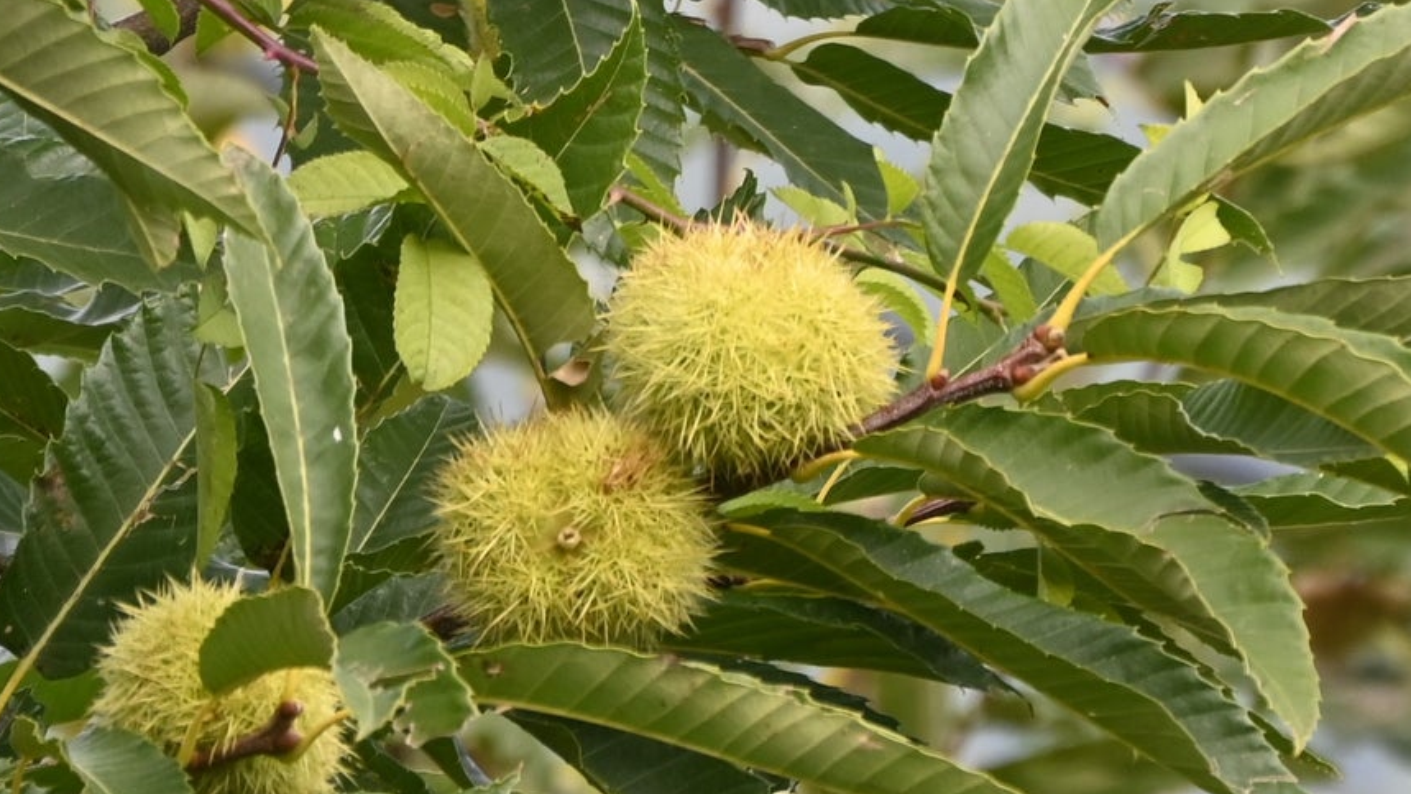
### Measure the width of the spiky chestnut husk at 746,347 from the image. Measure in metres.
0.061 m

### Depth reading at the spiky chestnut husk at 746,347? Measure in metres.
1.035 m

